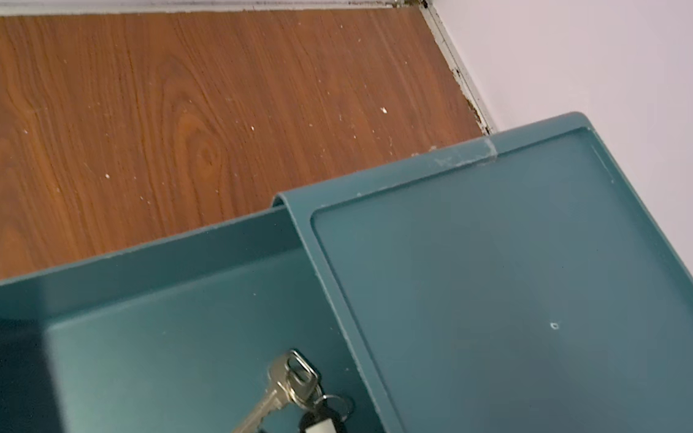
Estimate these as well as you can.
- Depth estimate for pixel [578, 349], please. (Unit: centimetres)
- 22.5 centimetres
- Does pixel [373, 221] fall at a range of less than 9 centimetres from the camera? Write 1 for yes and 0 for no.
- 0
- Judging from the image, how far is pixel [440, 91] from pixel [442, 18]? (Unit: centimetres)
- 9.3 centimetres
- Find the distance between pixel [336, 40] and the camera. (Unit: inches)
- 25.5 inches
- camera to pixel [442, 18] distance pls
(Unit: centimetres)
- 67.0 centimetres
